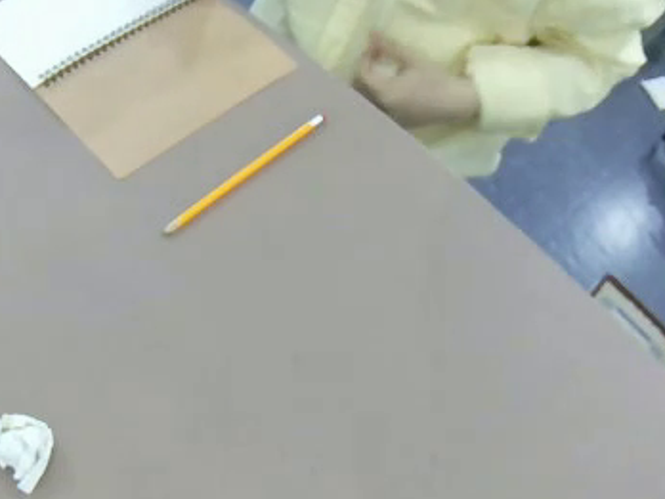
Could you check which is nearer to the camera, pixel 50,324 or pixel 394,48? pixel 50,324
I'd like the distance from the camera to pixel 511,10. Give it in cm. 67.6
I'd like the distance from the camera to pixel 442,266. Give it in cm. 56.7
